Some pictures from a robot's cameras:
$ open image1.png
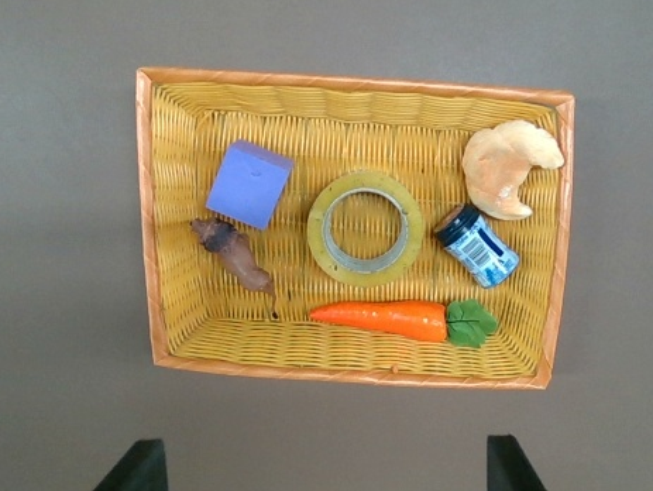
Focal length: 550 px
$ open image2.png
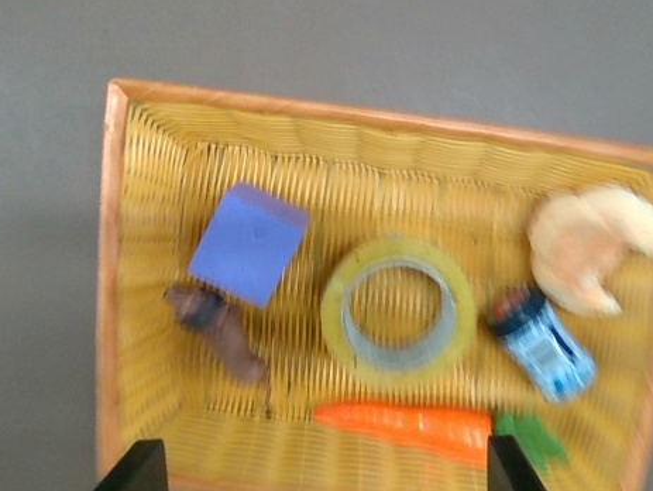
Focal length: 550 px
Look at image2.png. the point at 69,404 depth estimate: 18.6 inches
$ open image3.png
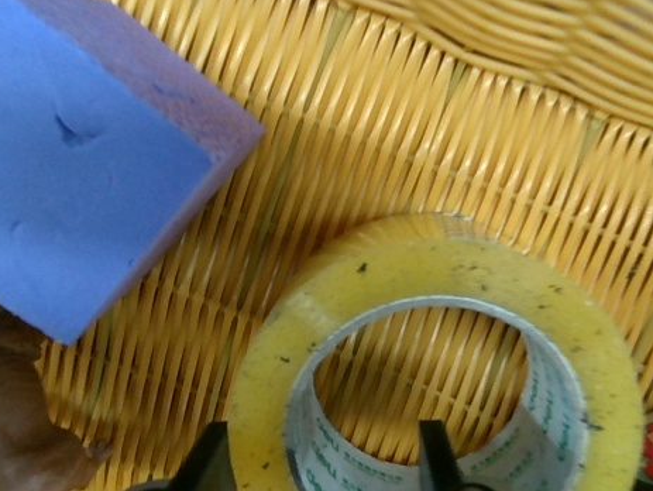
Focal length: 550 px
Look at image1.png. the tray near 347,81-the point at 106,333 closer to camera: the tray near 347,81
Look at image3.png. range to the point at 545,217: 6.9 inches
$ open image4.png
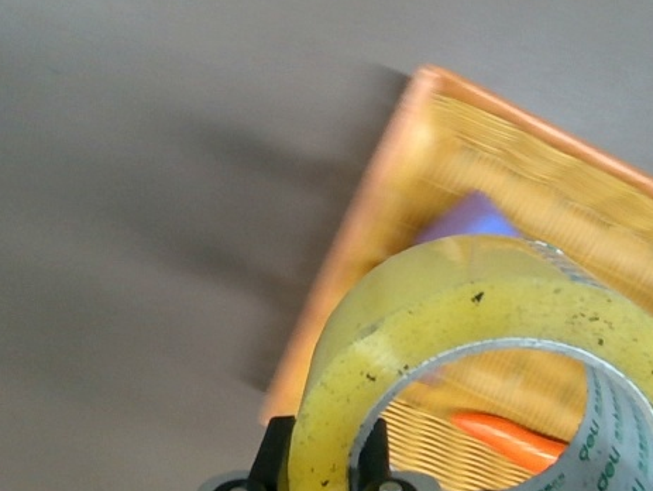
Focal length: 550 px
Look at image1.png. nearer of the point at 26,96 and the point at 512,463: the point at 512,463
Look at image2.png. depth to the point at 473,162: 15.1 inches
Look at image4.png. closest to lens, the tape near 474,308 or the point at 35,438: the tape near 474,308
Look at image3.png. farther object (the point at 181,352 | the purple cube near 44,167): the point at 181,352
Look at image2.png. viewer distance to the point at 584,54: 15.9 inches
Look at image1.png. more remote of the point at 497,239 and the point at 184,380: the point at 184,380
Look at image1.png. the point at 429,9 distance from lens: 20.8 inches
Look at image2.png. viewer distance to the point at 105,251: 14.8 inches
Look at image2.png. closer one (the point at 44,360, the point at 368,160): the point at 368,160
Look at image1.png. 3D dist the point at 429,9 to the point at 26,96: 16.5 inches
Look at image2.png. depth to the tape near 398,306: 17.2 inches
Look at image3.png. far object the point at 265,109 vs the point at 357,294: the point at 265,109
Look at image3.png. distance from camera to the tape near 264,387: 5.4 inches
